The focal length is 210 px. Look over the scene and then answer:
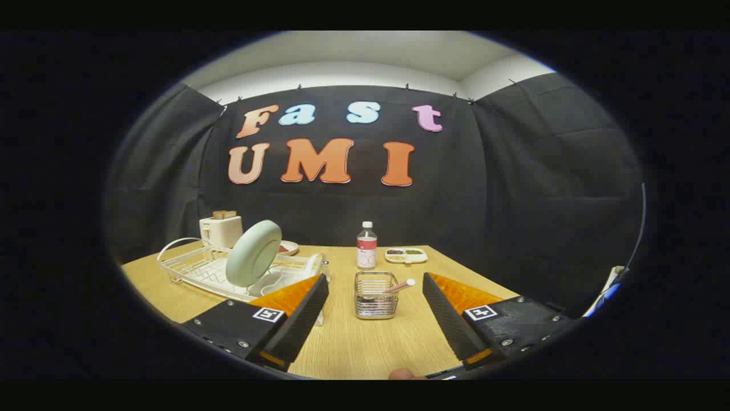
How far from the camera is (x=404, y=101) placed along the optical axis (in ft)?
2.474

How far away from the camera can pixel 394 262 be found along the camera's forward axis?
651mm

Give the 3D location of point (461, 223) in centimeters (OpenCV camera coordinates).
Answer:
(46.9, -9.4, 81.6)

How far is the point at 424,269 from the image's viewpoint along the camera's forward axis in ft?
1.922

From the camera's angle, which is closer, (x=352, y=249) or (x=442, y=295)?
(x=442, y=295)

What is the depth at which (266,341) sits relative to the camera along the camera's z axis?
0.234ft

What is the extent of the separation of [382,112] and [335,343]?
0.901m

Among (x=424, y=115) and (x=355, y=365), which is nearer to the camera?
(x=355, y=365)

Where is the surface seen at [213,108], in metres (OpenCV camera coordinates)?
(-0.856, -0.837, 0.759)

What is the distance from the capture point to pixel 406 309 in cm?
36.6

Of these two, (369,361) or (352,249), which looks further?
(352,249)

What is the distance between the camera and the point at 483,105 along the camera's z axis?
0.658 metres

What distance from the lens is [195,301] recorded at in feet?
0.980

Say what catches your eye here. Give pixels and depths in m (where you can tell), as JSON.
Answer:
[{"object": "white toaster", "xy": [220, 229], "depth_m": 0.658}, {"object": "spoon", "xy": [399, 286]}, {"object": "small dish", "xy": [288, 248], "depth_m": 0.740}, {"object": "bottle", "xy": [366, 245], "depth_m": 0.579}, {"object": "pale green plate", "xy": [254, 253], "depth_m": 0.338}, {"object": "small wire basket", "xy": [376, 294]}]

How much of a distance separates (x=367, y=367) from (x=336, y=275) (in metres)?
0.357

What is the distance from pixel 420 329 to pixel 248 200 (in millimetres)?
906

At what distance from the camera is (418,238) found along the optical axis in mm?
849

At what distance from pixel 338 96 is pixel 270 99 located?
0.374 metres
